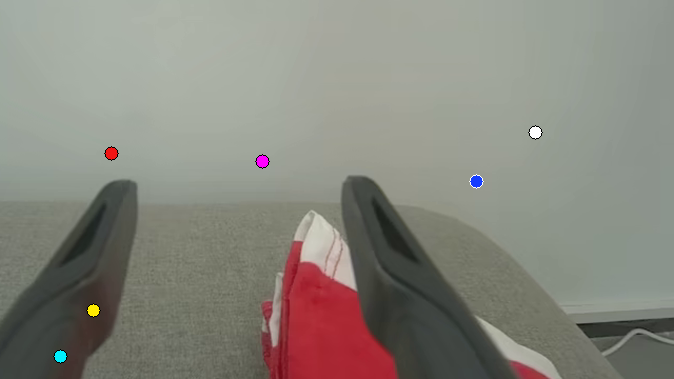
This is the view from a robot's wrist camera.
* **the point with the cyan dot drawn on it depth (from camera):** 2.8in
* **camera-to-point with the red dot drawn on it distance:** 17.8in
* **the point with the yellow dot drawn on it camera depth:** 3.2in
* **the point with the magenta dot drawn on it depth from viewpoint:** 20.2in
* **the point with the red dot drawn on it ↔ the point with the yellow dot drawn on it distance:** 16.2in
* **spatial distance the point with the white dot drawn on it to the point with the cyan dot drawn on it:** 23.0in
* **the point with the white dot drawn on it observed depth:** 23.3in
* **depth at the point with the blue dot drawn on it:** 24.0in
